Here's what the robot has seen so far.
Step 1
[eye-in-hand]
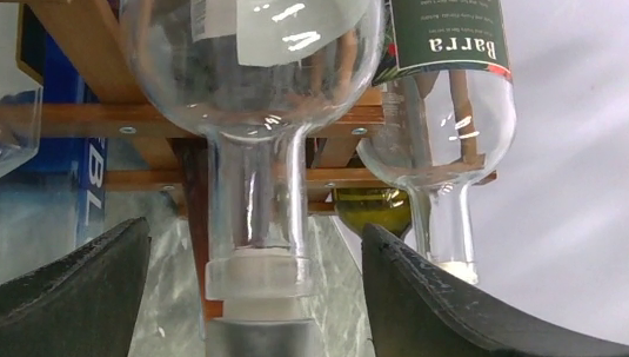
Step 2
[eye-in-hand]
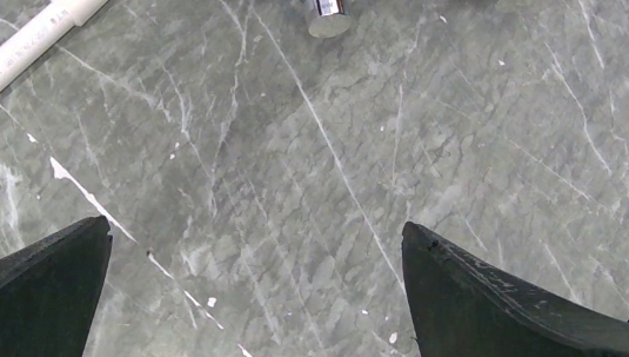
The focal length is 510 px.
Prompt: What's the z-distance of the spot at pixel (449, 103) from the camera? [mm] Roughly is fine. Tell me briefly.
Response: The depth is 461 mm.

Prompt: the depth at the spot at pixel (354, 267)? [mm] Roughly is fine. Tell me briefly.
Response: 410 mm from the camera.

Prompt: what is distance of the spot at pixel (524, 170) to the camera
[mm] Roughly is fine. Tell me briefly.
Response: Roughly 453 mm from the viewpoint.

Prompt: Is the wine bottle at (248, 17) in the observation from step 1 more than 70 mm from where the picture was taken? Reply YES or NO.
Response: YES.

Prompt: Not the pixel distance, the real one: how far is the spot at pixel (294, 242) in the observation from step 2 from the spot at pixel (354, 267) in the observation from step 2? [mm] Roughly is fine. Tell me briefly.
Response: ~52 mm

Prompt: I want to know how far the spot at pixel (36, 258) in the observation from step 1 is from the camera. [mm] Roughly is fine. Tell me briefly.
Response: About 319 mm from the camera.

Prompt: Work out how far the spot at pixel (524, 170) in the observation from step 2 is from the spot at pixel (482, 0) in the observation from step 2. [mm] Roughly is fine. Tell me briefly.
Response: My estimate is 170 mm.

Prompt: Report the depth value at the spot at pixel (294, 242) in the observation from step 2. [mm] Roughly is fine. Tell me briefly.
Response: 408 mm from the camera.

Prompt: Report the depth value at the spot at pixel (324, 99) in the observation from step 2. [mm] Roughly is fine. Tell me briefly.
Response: Its depth is about 446 mm.

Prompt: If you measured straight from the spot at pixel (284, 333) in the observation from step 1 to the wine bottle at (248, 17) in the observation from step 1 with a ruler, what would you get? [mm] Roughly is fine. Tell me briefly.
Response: Roughly 90 mm.

